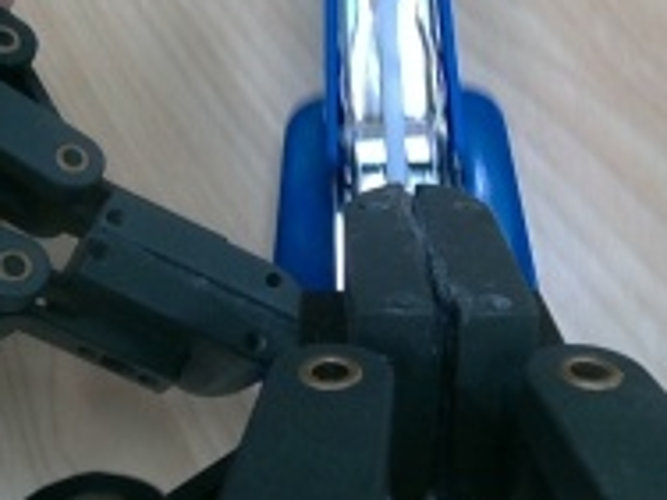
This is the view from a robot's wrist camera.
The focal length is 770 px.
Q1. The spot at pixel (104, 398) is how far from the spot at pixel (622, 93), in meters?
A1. Roughly 0.133 m in a straight line.

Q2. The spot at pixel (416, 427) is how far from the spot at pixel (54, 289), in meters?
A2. Roughly 0.059 m in a straight line.

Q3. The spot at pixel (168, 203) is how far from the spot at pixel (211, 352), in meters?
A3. Roughly 0.066 m in a straight line.

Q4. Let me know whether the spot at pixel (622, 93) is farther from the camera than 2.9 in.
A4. Yes

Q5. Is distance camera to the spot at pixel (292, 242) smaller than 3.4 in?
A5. No

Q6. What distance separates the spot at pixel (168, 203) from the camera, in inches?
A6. That's 6.9 in.

